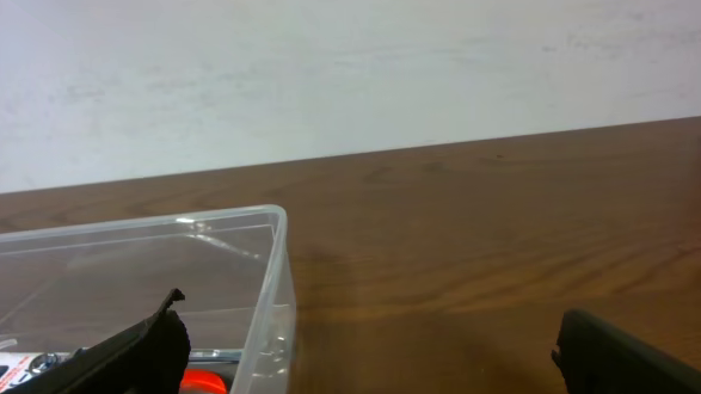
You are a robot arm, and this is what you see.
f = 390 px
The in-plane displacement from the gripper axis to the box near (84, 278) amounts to 0.24 metres left and 0.12 metres down.
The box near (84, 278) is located 0.34 metres from the end effector's fingertips.
